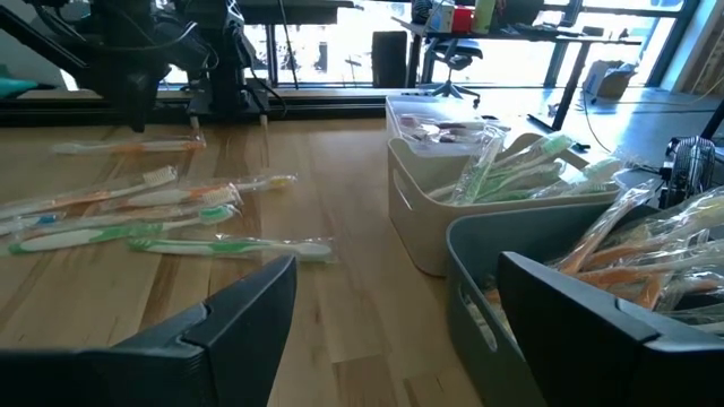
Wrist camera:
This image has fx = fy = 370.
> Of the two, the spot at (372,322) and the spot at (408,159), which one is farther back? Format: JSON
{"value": "spot at (408,159)"}
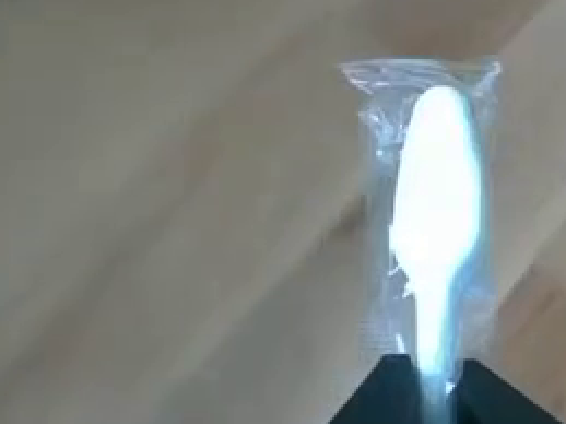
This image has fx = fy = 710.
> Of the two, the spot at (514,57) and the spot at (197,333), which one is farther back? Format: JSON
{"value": "spot at (514,57)"}
